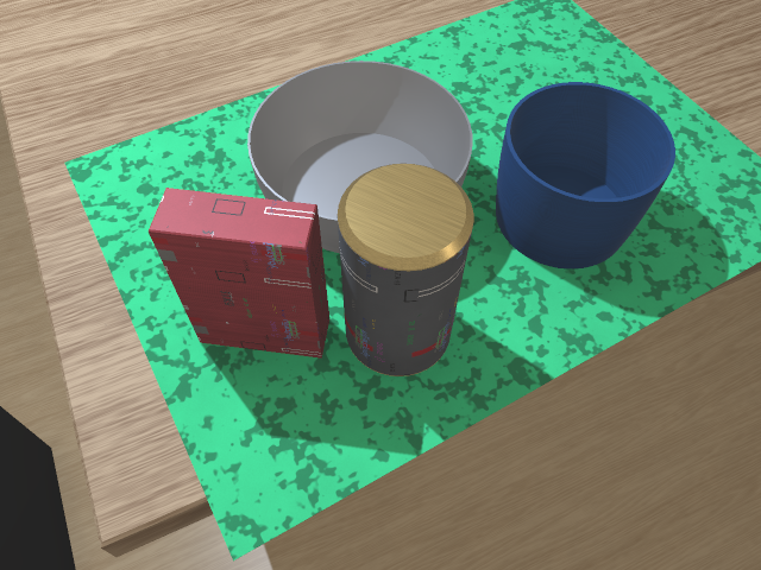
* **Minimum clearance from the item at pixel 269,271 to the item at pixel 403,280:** 0.011 meters
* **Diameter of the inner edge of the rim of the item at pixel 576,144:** 0.098 meters
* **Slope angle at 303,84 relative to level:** 87 deg
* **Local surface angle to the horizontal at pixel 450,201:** 0 deg
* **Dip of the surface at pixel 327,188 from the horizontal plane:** 0 deg
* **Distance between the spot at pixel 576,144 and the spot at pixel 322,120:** 0.186 meters
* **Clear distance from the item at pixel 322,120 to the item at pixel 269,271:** 0.034 meters
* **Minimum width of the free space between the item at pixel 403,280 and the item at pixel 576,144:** 0.067 meters
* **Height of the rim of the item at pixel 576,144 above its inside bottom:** 0.072 meters
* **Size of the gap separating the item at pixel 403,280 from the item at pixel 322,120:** 0.010 meters
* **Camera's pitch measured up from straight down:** 33 deg
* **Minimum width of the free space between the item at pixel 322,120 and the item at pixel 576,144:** 0.019 meters
